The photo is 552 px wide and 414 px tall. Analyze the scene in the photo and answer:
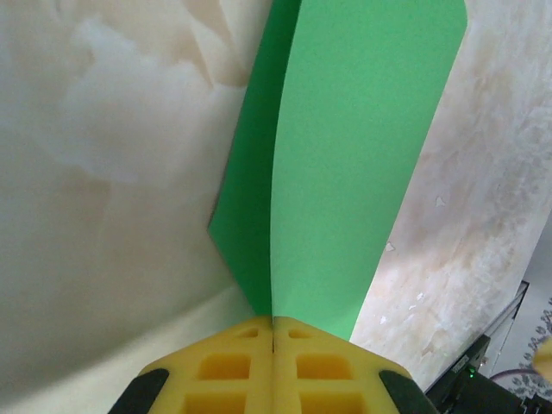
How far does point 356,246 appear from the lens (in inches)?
5.33

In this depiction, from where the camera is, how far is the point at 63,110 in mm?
64

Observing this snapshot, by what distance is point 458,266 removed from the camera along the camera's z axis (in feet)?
0.900

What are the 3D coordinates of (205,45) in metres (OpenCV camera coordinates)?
(-0.015, -0.038, 0.078)

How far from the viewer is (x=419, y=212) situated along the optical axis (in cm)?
18.8

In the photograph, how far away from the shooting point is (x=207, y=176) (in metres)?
0.090

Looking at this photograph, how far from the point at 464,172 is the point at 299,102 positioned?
0.169m

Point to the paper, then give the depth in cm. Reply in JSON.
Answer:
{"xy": [346, 172], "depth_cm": 11.6}

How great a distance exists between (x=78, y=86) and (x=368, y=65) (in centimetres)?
8.3

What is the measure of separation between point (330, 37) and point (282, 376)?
0.085 metres

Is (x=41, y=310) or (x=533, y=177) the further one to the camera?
(x=533, y=177)

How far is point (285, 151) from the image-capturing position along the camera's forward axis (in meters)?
0.093

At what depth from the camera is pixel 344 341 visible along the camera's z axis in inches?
2.97

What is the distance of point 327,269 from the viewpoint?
4.92 inches

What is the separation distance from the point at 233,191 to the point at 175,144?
0.77 inches

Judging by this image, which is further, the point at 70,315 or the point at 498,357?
the point at 498,357

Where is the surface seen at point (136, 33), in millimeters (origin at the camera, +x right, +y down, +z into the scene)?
(-27, -36, 68)

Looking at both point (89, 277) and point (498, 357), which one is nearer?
point (89, 277)
